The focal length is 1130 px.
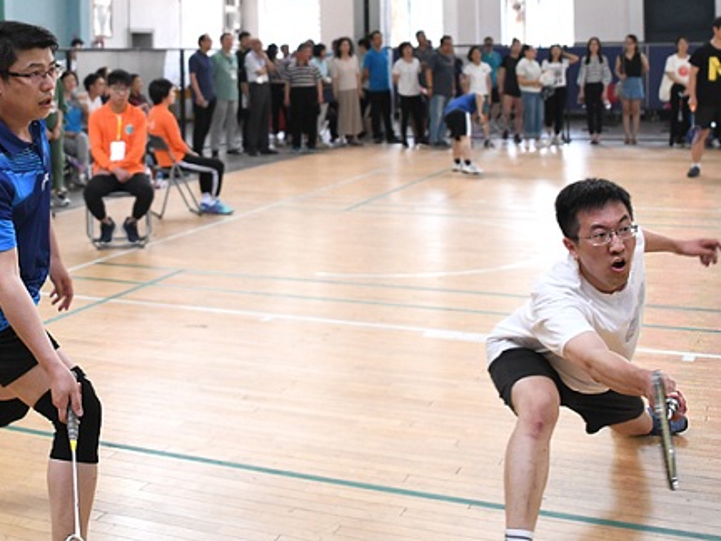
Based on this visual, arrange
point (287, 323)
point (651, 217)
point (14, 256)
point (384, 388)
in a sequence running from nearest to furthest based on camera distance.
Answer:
1. point (14, 256)
2. point (384, 388)
3. point (287, 323)
4. point (651, 217)

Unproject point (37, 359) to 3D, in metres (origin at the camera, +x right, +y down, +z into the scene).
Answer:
(-0.85, 0.23, 2.98)

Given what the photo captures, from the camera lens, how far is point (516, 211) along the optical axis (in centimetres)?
1096

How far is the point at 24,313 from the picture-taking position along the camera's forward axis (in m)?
2.92

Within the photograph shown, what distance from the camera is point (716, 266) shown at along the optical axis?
819 cm

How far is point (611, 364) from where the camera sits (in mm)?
2971

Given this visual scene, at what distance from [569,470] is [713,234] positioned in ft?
18.9

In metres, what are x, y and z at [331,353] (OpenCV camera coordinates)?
(-0.15, 0.44, 6.00)

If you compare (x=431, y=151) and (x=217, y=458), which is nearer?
(x=217, y=458)

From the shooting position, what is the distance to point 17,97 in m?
3.07

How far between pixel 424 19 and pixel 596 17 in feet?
13.3

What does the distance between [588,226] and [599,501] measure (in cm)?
112

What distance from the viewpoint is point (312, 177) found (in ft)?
46.1

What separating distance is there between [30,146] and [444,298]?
435cm

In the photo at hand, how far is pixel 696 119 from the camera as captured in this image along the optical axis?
511 inches

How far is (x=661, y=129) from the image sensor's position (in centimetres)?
2123

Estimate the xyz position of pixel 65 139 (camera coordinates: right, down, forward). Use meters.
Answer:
(-3.42, -1.52, 13.11)

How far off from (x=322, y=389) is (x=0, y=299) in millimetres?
2575

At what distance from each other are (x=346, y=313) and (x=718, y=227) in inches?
173

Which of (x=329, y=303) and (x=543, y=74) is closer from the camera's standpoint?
(x=329, y=303)

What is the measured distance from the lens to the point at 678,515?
3.82 metres

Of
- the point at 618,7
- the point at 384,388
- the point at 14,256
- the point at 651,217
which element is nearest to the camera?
the point at 14,256

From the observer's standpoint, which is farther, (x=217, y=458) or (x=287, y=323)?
(x=287, y=323)
